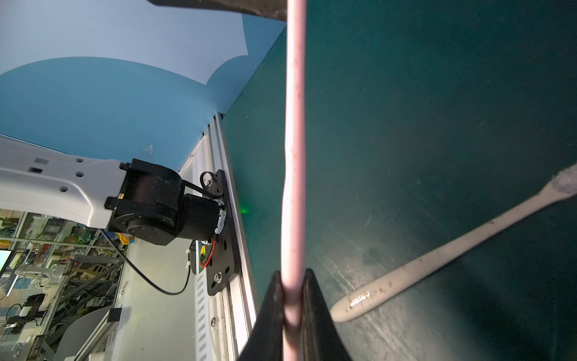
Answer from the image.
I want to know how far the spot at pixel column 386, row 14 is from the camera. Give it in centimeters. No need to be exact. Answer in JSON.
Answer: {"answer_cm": 25}
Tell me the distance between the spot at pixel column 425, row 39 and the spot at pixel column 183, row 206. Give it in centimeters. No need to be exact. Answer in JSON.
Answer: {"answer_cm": 35}
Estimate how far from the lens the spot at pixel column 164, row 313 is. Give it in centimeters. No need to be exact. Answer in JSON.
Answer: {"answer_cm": 37}
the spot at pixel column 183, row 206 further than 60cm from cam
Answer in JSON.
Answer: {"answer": false}
